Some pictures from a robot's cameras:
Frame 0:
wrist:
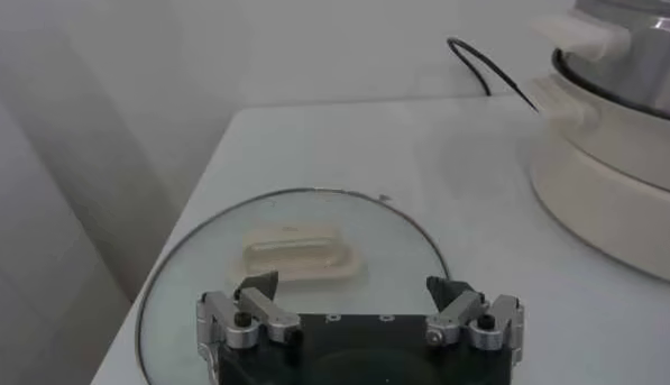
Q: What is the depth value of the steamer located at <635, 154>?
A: ~293mm
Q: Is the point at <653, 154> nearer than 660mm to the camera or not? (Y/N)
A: Y
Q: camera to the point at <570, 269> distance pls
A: ~344mm
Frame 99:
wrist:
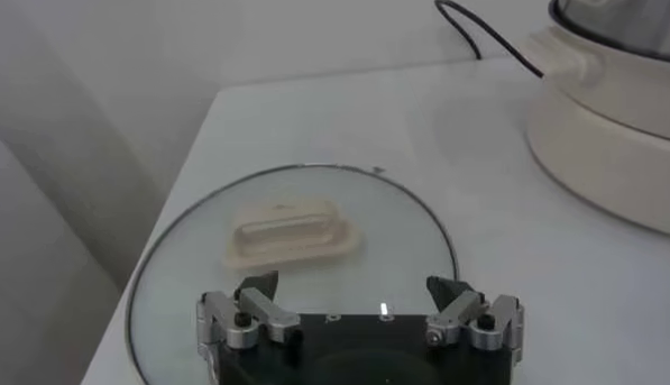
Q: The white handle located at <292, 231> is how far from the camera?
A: ~301mm
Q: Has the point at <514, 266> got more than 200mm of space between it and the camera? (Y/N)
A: Y
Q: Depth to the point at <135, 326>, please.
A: ~293mm
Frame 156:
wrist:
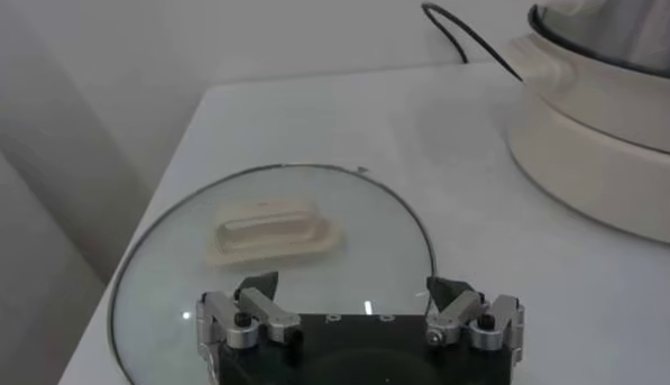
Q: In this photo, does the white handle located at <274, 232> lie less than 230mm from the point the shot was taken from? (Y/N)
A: N
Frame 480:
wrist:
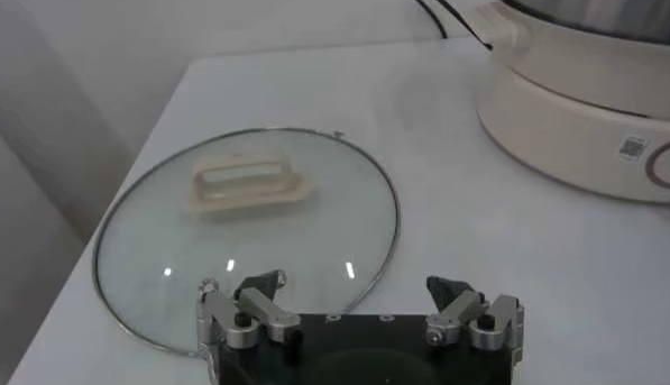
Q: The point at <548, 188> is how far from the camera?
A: ~368mm
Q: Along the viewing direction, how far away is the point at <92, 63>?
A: ~622mm
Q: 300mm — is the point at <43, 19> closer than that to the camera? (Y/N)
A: N
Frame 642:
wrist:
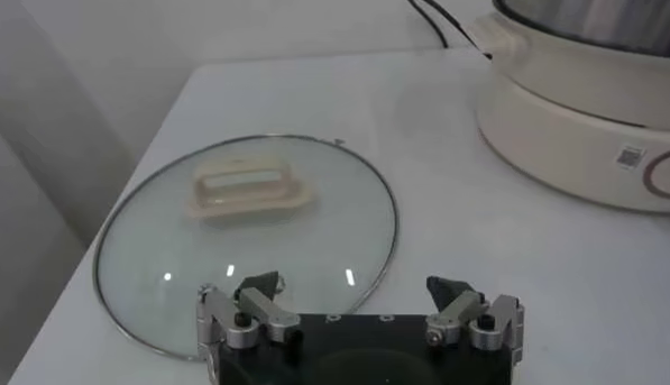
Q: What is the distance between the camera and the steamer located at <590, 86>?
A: ~300mm
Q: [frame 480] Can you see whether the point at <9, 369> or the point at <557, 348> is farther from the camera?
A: the point at <9, 369>
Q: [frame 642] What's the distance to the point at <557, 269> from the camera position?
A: ~306mm
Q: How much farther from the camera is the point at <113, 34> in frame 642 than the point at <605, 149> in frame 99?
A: 288mm
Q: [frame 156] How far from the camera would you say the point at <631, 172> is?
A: ~298mm
